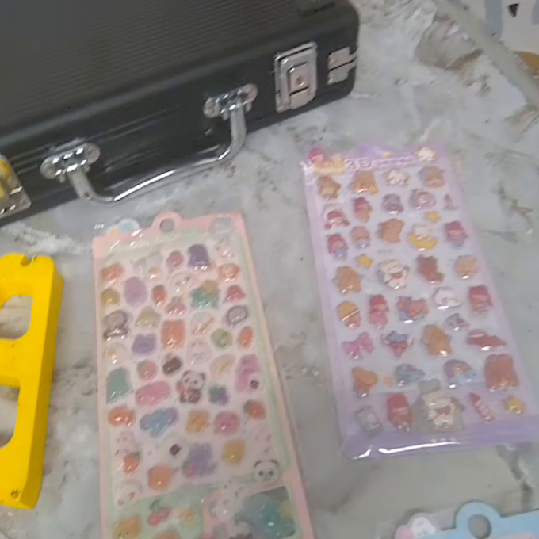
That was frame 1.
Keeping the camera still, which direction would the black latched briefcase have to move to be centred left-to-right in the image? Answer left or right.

right

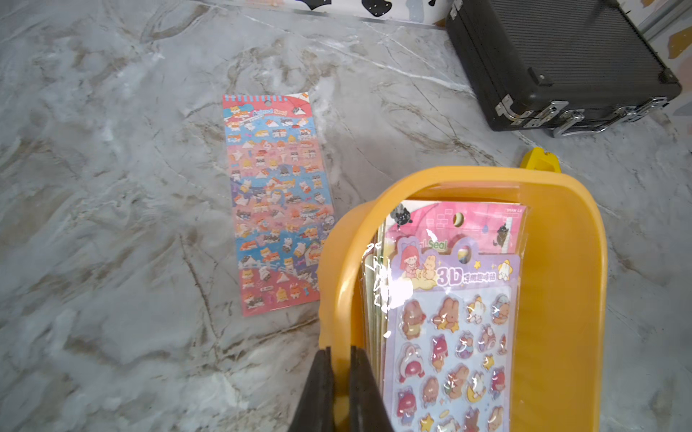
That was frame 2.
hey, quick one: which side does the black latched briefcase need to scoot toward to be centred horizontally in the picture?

left

